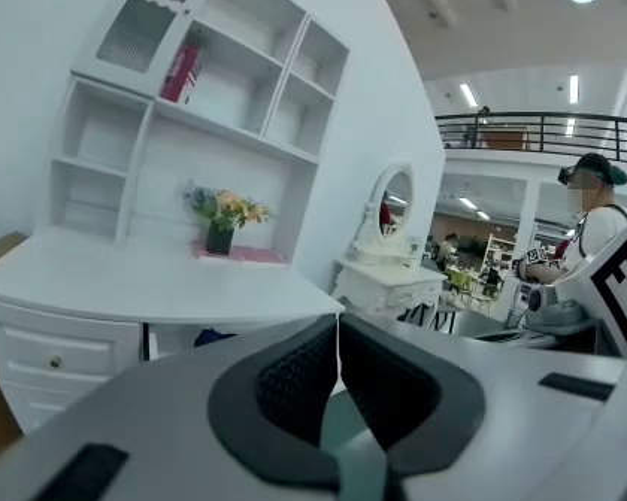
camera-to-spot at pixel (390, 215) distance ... 1.9 m
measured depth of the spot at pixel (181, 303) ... 0.5 m
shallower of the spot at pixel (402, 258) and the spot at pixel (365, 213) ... the spot at pixel (365, 213)
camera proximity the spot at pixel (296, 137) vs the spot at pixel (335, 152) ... the spot at pixel (296, 137)
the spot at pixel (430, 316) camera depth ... 1.8 m
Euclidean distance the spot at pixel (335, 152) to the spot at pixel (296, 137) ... 0.3 m
